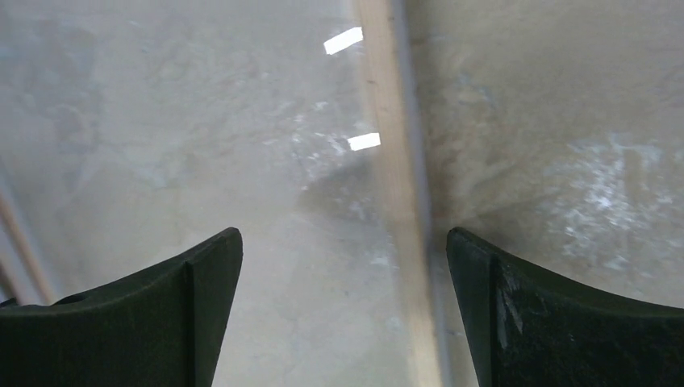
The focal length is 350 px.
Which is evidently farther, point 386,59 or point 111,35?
point 111,35

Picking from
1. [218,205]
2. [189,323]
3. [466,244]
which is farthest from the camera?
[218,205]

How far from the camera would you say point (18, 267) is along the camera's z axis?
0.997ft

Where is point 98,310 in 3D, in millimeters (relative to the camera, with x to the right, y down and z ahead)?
(-47, 21, 64)

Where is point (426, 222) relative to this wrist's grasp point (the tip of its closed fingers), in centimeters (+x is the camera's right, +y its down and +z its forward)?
(3.6, -0.5, 0.4)

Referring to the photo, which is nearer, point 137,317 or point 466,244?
point 137,317

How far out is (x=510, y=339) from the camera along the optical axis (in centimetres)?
9.3

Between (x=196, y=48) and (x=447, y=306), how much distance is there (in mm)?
170

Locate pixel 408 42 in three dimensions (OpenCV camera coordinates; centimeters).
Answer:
(2.3, -5.9, 13.1)

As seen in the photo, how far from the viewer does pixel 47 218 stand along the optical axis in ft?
0.861

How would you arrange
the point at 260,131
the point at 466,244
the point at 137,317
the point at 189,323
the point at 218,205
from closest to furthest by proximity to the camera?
the point at 137,317 < the point at 189,323 < the point at 466,244 < the point at 260,131 < the point at 218,205

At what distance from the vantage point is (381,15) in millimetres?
131

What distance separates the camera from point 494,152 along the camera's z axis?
0.438 ft

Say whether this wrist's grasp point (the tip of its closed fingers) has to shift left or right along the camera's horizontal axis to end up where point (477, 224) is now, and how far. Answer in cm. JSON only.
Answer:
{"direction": "right", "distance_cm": 5.5}

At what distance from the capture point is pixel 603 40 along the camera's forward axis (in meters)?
0.110

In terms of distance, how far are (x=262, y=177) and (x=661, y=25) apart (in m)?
0.161

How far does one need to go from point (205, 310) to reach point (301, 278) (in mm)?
83

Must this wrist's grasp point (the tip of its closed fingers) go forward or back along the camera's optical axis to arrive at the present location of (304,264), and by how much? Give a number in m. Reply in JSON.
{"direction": "forward", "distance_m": 0.037}

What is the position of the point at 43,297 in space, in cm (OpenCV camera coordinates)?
(-27.2, 8.8, 30.8)

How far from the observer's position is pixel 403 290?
0.170 m

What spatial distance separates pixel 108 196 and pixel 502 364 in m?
0.243

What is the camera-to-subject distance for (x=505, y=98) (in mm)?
126

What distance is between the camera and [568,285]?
0.085m

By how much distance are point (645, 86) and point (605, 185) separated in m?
0.034

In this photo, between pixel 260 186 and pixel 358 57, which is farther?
pixel 260 186

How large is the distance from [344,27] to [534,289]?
0.376 ft

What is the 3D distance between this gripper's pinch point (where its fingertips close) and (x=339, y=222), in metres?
0.021
